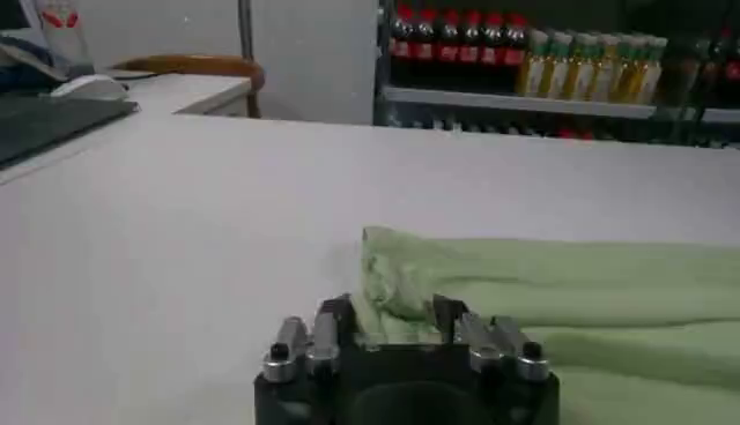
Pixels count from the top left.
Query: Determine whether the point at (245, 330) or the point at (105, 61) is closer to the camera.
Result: the point at (245, 330)
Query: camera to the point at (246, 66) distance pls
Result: 149 centimeters
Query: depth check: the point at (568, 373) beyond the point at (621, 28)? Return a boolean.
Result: false
